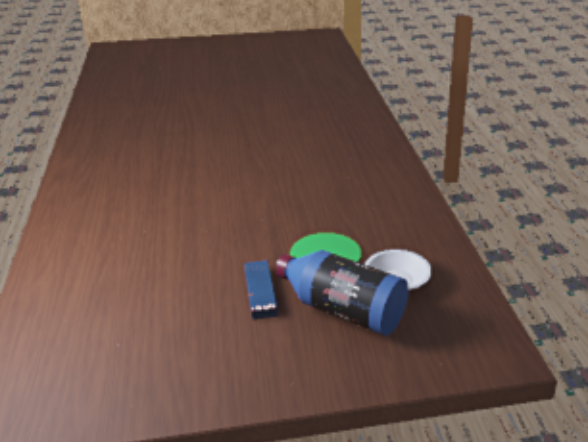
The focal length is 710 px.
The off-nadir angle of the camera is 57 deg.
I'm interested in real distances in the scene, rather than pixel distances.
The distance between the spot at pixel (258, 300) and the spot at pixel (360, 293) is 13.4 centimeters.
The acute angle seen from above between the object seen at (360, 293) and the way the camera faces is 54 deg.
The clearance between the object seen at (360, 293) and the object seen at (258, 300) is 1.2 centimeters.
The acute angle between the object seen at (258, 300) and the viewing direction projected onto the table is 7 deg.
